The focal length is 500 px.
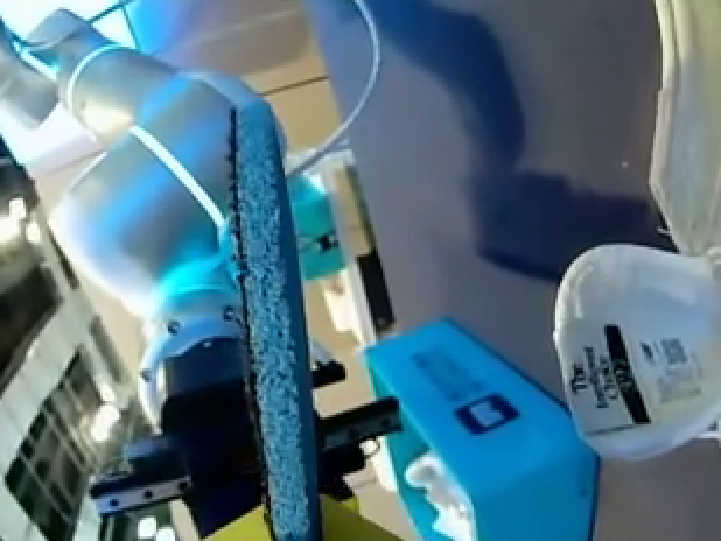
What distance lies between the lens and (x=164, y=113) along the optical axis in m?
0.307

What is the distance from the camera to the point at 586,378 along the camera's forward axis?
0.449 ft

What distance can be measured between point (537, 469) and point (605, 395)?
0.308 metres

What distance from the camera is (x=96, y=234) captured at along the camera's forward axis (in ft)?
0.945

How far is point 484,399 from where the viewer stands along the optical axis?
0.515m

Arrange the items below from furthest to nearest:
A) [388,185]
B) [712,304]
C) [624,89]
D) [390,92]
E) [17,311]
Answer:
[17,311] > [388,185] > [390,92] > [624,89] > [712,304]

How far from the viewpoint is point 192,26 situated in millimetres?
1826

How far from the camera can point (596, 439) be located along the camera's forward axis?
0.123 m

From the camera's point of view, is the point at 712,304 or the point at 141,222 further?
the point at 141,222

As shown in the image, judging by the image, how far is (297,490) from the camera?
0.065 m

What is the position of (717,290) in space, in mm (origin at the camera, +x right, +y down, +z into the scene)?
(131, 4, 145)

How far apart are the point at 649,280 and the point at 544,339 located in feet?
1.117

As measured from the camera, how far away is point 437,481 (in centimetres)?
65.7

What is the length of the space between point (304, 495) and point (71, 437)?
6874mm

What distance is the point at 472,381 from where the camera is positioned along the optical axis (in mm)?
559

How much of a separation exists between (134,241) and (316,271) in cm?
145.9

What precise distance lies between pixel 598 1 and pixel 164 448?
1.133 ft

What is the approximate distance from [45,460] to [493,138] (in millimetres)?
6348

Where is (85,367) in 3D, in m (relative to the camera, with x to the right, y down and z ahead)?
(-3.856, 1.327, 6.080)

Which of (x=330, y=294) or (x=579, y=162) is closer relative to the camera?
(x=579, y=162)

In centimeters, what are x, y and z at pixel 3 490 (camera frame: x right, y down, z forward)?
(-384.0, 236.0, 393.0)

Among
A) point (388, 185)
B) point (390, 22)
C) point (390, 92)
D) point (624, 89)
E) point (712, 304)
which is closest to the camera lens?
point (712, 304)

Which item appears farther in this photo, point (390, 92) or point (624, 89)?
point (390, 92)
